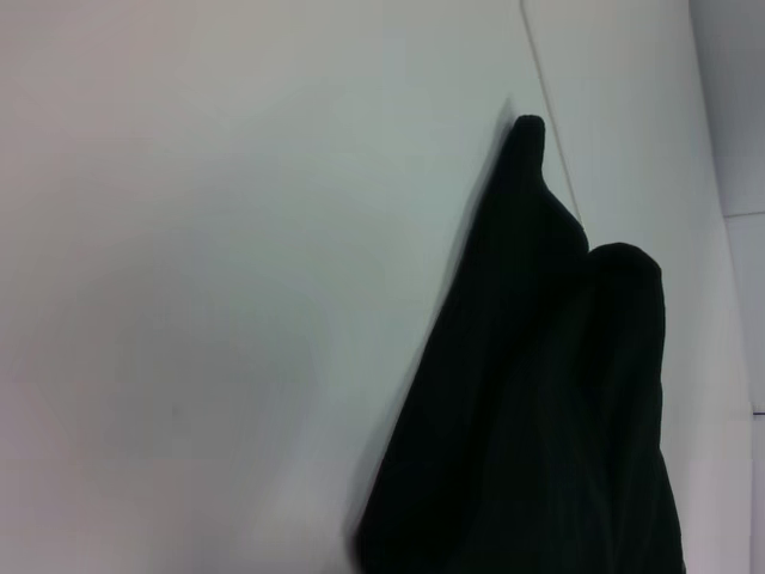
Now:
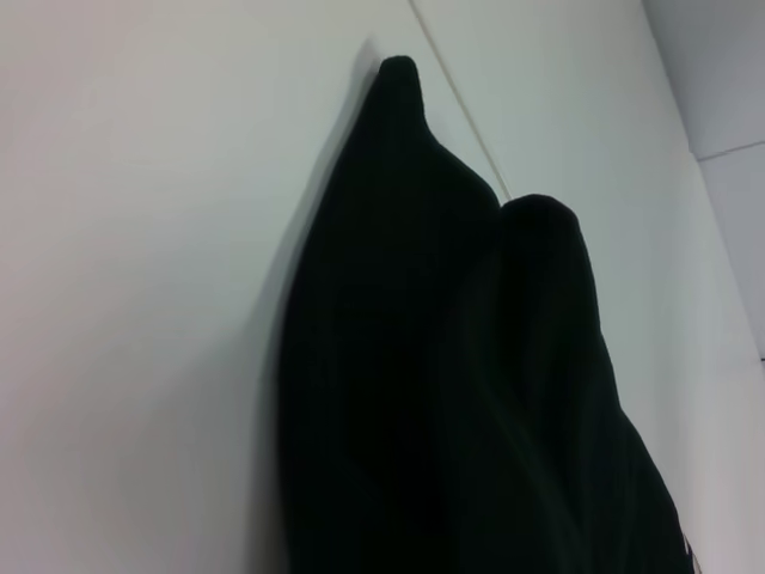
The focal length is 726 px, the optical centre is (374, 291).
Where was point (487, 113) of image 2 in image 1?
[577, 164]
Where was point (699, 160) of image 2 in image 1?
[726, 218]
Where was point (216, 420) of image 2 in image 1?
[403, 389]
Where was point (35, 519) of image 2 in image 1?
[315, 436]
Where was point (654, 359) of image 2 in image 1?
[672, 397]
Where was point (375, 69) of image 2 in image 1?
[511, 124]
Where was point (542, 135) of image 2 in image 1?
[612, 186]
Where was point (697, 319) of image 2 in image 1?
[708, 367]
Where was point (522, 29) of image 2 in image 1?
[608, 91]
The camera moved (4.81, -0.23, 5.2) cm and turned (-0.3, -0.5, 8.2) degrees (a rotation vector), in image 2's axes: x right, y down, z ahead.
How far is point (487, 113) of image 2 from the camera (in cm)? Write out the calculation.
Match in image 1: (577, 164)
Lens distortion: small
With the camera's turn undone = (577, 164) rotated by (0.3, 0.5, -8.2) degrees = (563, 132)
Parallax in x = 563 - 487 = 76 px
Pixels from centre = 563 - 374 = 189 px
Depth = (focal length × move right - pixels from centre × move ahead) / parallax = (726 × 4.81 - 189 × 5.2) / 76 = (3492.06 - 982.8) / 76 = 2509.26 / 76 = 33.0 cm
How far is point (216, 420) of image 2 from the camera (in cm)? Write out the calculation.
Match in image 1: (403, 389)
Lens distortion: small
With the camera's turn undone = (403, 389) rotated by (0.3, 0.5, -8.2) degrees = (423, 380)
Parallax in x = 423 - 216 = 207 px
Pixels from centre = 423 - 374 = 49 px
Depth = (focal length × move right - pixels from centre × move ahead) / parallax = (726 × 4.81 - 49 × 5.2) / 207 = (3492.06 - 254.8) / 207 = 3237.26 / 207 = 15.6 cm
